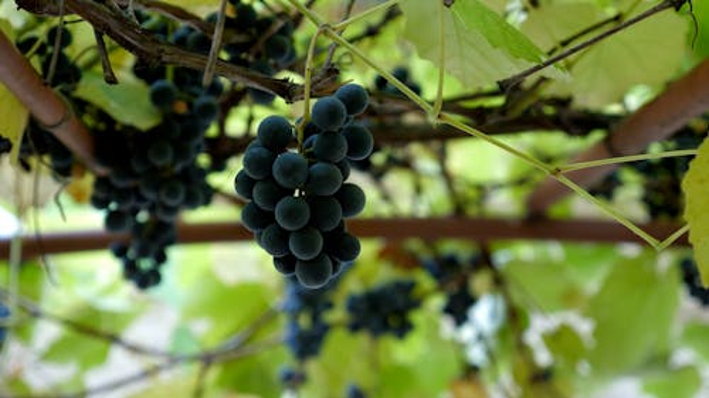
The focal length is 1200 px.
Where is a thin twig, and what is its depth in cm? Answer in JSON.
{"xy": [105, 60], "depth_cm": 69.8}
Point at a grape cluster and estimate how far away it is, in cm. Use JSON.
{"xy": [156, 172], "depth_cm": 86.5}
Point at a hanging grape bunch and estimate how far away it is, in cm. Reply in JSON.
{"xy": [306, 187], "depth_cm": 64.7}
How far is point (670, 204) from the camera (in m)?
1.219
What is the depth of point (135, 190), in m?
0.882
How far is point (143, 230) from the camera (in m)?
0.941
